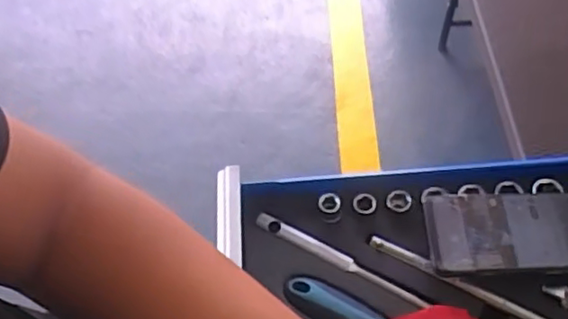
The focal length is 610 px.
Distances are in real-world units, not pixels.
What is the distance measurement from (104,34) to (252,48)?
496 mm

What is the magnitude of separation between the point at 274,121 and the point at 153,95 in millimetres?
372

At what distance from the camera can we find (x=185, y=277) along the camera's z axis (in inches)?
16.47

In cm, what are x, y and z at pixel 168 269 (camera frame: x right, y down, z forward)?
(-7.7, 7.4, 41.8)

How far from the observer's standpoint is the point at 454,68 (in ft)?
5.537

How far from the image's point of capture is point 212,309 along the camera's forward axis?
1.364ft

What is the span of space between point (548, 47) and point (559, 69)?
0.200ft

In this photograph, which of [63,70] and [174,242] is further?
[63,70]

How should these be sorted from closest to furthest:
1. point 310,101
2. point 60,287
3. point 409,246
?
point 60,287 < point 409,246 < point 310,101

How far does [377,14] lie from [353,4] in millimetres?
94

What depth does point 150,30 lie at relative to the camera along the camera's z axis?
80.54 inches

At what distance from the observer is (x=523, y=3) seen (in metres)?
1.429

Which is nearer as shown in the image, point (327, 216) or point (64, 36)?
point (327, 216)

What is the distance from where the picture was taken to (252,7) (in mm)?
2056

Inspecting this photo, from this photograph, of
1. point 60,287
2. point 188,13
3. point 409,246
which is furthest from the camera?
point 188,13

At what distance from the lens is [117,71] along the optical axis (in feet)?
6.330

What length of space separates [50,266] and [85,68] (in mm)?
1622

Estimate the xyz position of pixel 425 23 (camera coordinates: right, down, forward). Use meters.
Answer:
(0.421, -0.405, 1.794)

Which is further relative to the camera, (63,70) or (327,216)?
(63,70)

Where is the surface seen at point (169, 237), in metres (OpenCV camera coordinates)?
(-0.077, 0.053, 0.423)

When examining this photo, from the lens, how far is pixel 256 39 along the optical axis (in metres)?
1.967

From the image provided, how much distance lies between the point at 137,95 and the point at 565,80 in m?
1.191

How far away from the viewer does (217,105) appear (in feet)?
6.065
